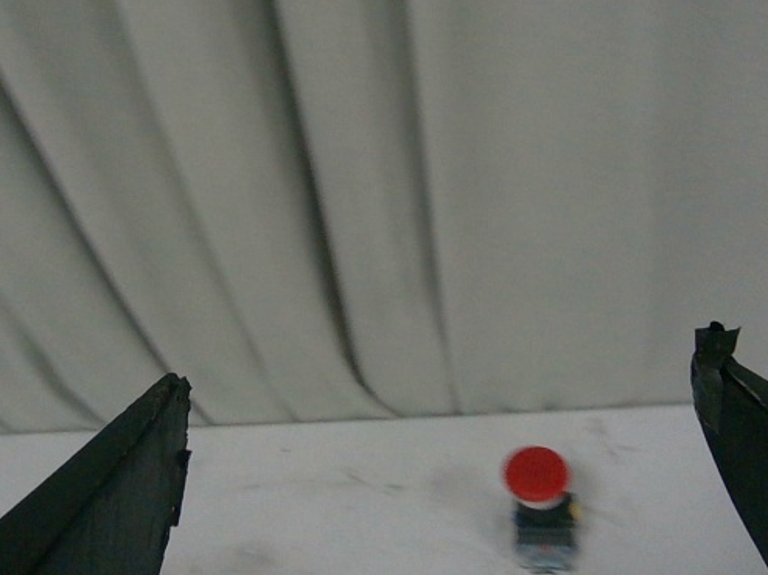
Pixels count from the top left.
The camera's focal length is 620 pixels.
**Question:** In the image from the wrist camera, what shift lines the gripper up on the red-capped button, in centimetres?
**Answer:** 9.1 cm right, 22.6 cm down

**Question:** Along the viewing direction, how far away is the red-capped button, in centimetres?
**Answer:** about 35.3 cm

